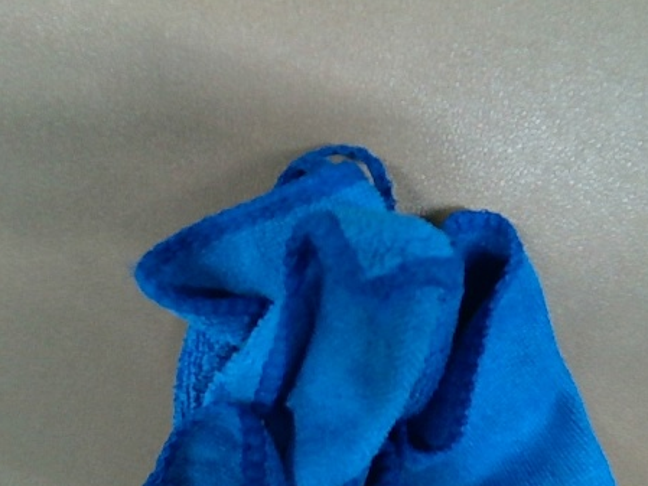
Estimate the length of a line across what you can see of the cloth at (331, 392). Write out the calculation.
Real size ≈ 9.8 cm
Opposite edges: (175, 404), (569, 374)
Apparent size = √((569 - 175)² + (404 - 374)²) = 395 px
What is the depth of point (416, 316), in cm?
11.1
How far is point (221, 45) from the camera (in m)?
0.132
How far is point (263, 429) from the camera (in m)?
0.113
